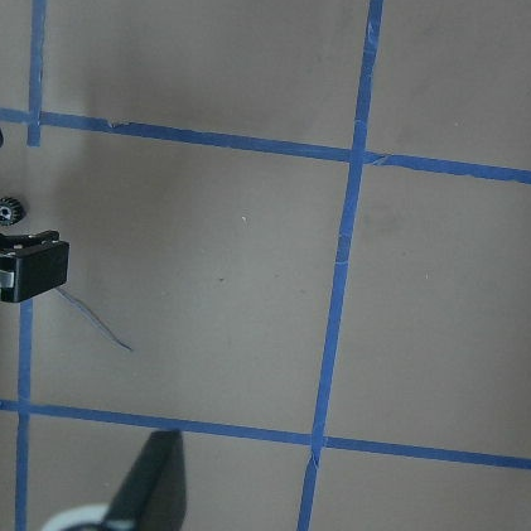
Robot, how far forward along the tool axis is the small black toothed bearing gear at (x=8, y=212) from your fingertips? Roughly 29.5 centimetres.
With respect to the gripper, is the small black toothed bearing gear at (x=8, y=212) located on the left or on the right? Looks like left.
